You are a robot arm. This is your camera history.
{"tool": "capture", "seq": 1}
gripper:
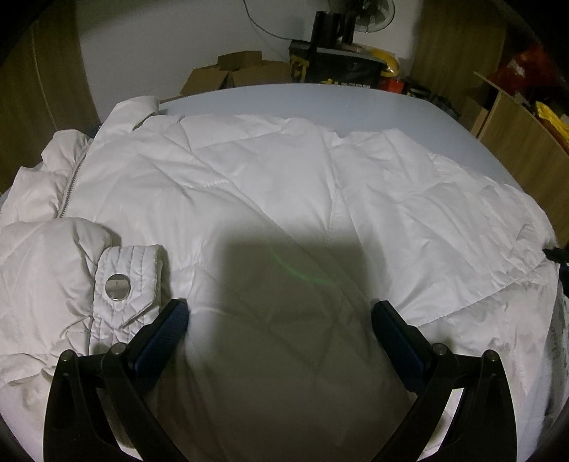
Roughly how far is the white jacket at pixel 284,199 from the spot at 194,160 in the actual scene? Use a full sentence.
Between the white jacket at pixel 284,199 and the spot at 194,160, the distance is 8.6 centimeters.
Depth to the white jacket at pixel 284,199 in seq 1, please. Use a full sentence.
The camera sees the white jacket at pixel 284,199 in seq 1 at a depth of 14.1 centimeters.
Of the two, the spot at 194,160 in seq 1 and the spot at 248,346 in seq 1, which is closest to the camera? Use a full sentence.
Between the spot at 248,346 in seq 1 and the spot at 194,160 in seq 1, the nearer to the camera turns out to be the spot at 248,346 in seq 1.
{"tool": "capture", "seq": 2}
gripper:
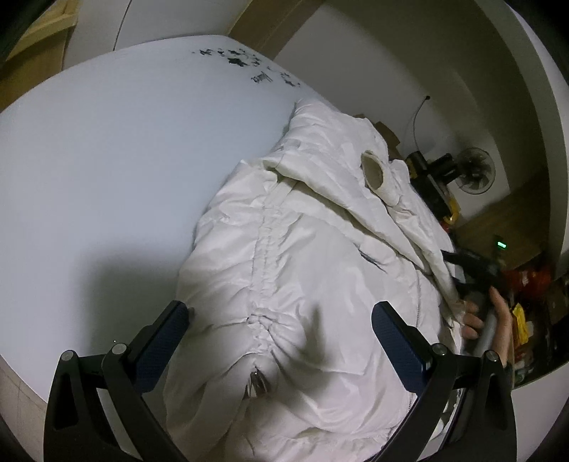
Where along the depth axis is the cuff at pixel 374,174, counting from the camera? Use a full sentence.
The distance between the lens and the cuff at pixel 374,174 is 31.9 centimeters.
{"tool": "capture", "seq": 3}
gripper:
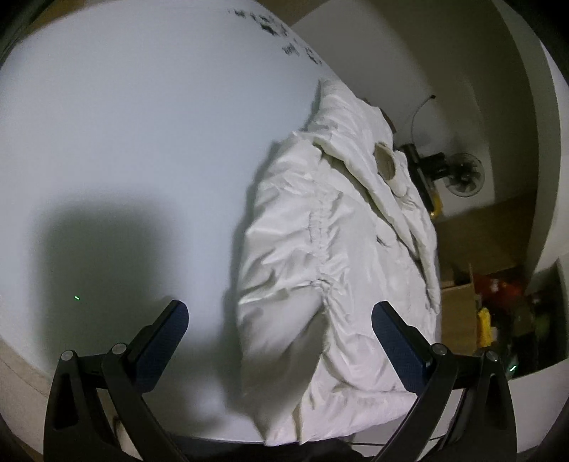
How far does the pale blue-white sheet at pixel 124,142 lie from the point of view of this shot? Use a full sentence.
The pale blue-white sheet at pixel 124,142 sits 10.6 centimeters from the camera.
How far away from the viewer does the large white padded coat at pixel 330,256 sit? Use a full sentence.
The distance between the lens and the large white padded coat at pixel 330,256 is 16.9 centimeters.
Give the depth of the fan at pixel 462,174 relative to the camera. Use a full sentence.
The depth of the fan at pixel 462,174 is 133.5 centimeters.
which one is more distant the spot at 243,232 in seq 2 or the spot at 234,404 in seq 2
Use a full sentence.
Between the spot at 243,232 in seq 2 and the spot at 234,404 in seq 2, the object deeper in the scene is the spot at 243,232 in seq 2.
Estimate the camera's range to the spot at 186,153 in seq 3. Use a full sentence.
The picture puts the spot at 186,153 in seq 3 at a depth of 13.9 centimeters.
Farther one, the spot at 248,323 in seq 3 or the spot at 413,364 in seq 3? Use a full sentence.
Comparing how far the spot at 248,323 in seq 3 and the spot at 413,364 in seq 3 are from the camera, the farther is the spot at 248,323 in seq 3.
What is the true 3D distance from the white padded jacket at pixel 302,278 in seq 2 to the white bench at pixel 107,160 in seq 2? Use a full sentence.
Going straight from the white padded jacket at pixel 302,278 in seq 2 to the white bench at pixel 107,160 in seq 2 covers 19.7 centimeters.
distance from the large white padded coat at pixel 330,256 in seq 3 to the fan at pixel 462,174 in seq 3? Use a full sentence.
A string stretched from the large white padded coat at pixel 330,256 in seq 3 to the fan at pixel 462,174 in seq 3 would measure 199.2 centimeters.
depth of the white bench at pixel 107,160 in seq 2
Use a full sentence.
The white bench at pixel 107,160 in seq 2 lies at roughly 13.6 centimeters from the camera.
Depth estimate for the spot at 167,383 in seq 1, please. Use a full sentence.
The spot at 167,383 in seq 1 sits 7.6 centimeters from the camera.
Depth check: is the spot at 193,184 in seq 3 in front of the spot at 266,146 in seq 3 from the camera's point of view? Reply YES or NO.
YES
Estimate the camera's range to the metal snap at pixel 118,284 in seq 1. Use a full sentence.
The depth of the metal snap at pixel 118,284 in seq 1 is 9.0 centimeters.
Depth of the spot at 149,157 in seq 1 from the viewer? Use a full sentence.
Seen from the camera, the spot at 149,157 in seq 1 lies at a depth of 16.8 centimeters.
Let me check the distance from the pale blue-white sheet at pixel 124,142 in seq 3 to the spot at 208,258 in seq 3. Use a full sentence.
The distance from the pale blue-white sheet at pixel 124,142 in seq 3 to the spot at 208,258 in seq 3 is 10.0 centimeters.
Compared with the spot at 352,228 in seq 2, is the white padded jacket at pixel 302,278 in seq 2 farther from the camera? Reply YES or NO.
NO
